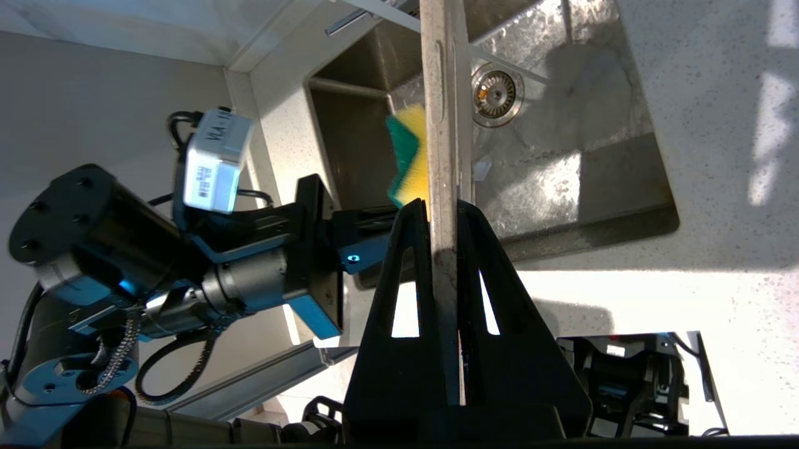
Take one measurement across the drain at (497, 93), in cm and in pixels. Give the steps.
Actual size ≈ 10.5 cm
Opposite edges: (497, 67), (497, 126)
Size in the image = 126 − 67 = 59 px
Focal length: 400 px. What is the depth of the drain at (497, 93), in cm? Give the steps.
Distance = focal length × actual size ÷ size in the image = 400 × 10.5 ÷ 59 = 71.2 cm
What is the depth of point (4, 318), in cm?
53.3
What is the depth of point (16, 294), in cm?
54.5
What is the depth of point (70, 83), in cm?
62.3
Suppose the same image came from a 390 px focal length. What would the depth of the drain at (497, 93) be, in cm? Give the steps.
Distance = focal length × actual size ÷ size in the image = 390 × 10.5 ÷ 59 = 69.4 cm
